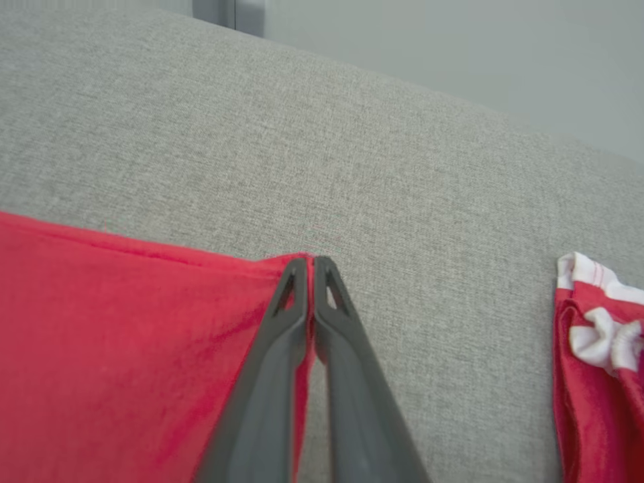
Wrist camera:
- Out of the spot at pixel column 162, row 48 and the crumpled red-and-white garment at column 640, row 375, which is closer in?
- The crumpled red-and-white garment at column 640, row 375.
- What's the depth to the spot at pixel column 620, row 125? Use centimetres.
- Approximately 51.1 centimetres.
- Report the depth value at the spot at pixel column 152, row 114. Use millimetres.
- Approximately 158 millimetres.
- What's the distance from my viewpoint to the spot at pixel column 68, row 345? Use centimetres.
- Approximately 10.4 centimetres.
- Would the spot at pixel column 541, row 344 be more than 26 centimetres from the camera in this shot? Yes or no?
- No.
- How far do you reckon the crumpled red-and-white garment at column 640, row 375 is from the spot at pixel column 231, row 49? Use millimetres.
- Approximately 261 millimetres.
